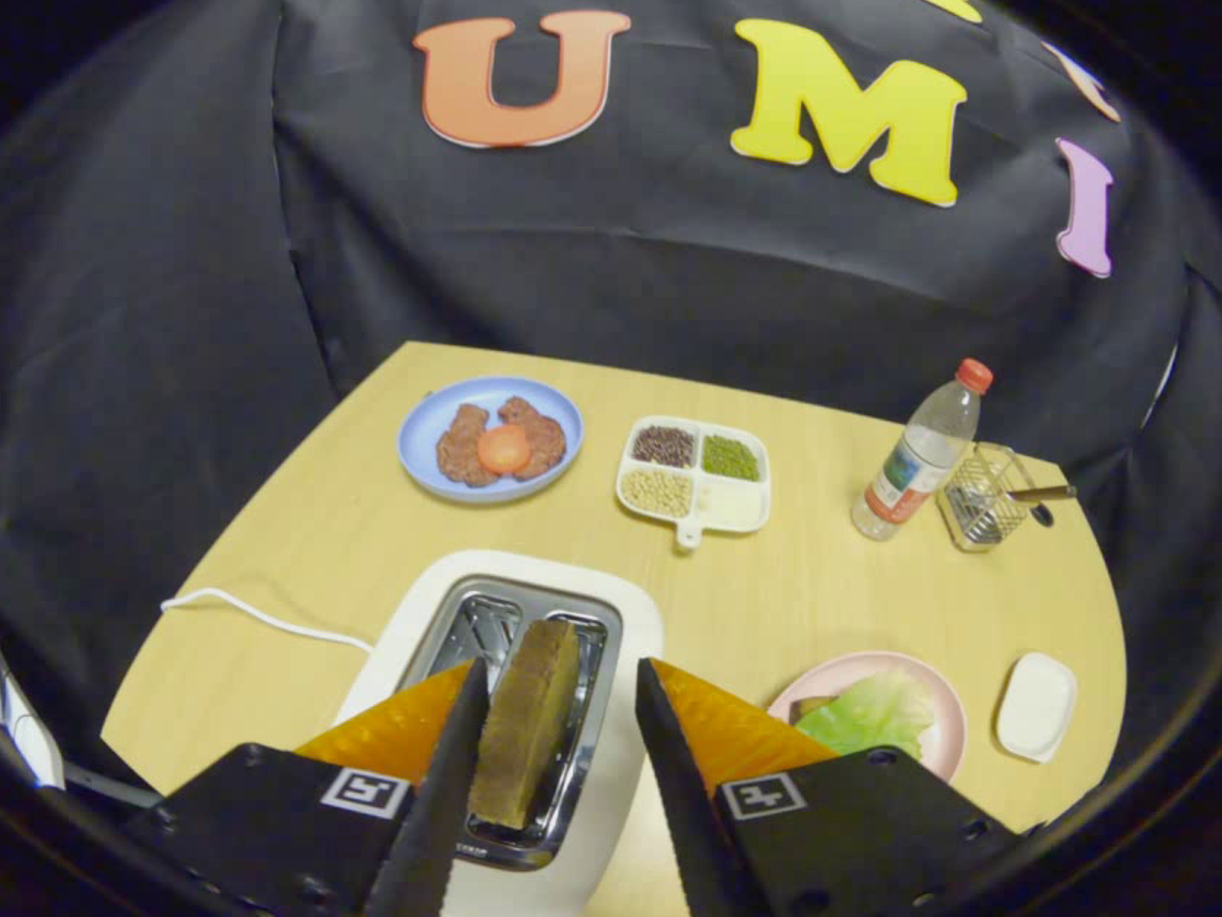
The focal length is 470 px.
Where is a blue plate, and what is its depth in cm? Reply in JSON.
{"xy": [484, 392], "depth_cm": 56.4}
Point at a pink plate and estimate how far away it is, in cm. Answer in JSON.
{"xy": [822, 685], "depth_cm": 29.6}
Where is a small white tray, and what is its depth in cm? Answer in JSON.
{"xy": [730, 502], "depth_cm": 45.7}
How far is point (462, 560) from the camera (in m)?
0.211
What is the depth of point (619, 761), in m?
0.140
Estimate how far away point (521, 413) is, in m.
0.536
